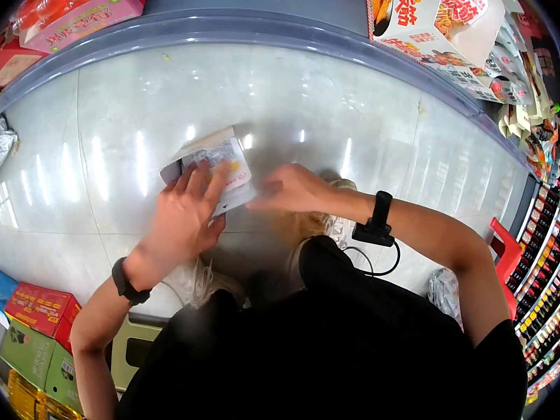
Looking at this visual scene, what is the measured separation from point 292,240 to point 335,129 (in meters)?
0.25

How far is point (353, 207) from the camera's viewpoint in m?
0.27

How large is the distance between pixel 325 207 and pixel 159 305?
573 mm

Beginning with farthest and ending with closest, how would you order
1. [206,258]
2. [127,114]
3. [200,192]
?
1. [206,258]
2. [127,114]
3. [200,192]

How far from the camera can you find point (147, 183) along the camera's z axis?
37.3 cm

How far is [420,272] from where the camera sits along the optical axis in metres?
0.79

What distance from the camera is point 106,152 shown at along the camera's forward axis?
1.050ft

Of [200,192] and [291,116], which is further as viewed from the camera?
[291,116]

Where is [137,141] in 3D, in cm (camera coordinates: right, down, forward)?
(-27.3, -13.2, 33.1)

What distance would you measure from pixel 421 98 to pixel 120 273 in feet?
2.37

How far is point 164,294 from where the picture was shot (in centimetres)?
53.4

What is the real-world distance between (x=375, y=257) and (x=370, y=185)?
26.6cm

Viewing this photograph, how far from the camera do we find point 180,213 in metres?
0.23

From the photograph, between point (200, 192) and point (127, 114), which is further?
point (127, 114)

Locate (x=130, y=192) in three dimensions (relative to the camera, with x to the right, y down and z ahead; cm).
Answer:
(-31.0, -3.8, 36.9)

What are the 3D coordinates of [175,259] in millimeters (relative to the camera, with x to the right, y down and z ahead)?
(-131, 62, 244)

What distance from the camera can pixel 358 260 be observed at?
0.62m

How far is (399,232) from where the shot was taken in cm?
25.6

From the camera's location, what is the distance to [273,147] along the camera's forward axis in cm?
40.0

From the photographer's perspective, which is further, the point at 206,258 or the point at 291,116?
the point at 206,258

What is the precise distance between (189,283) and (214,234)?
19.8 cm

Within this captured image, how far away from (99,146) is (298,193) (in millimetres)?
407

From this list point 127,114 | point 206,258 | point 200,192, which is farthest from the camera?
point 206,258
